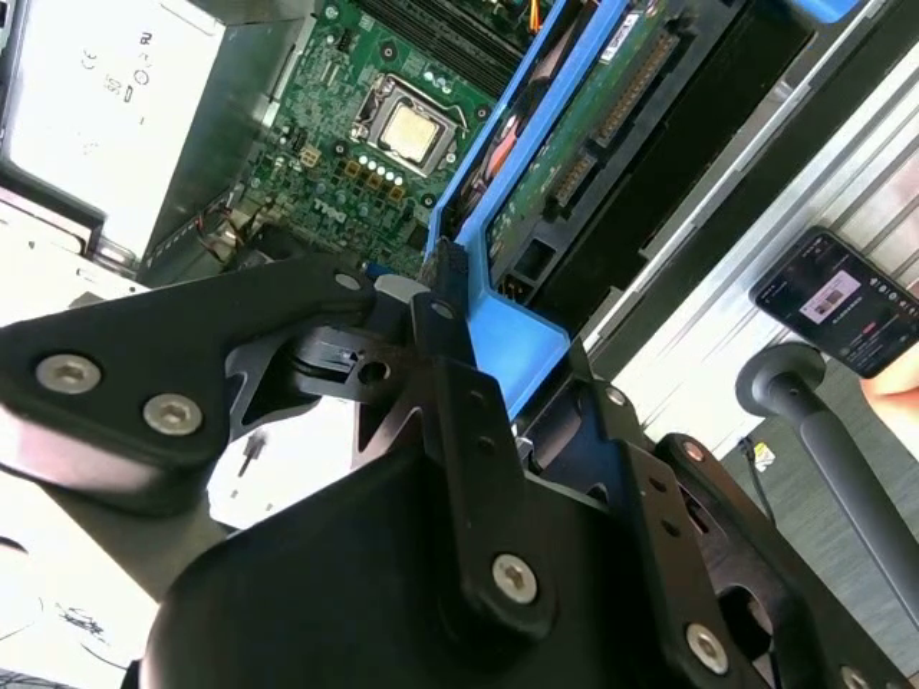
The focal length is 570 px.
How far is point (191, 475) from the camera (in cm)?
6.4
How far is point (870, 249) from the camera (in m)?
0.469
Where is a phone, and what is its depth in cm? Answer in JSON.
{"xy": [824, 293], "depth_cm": 47.6}
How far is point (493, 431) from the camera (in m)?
0.085
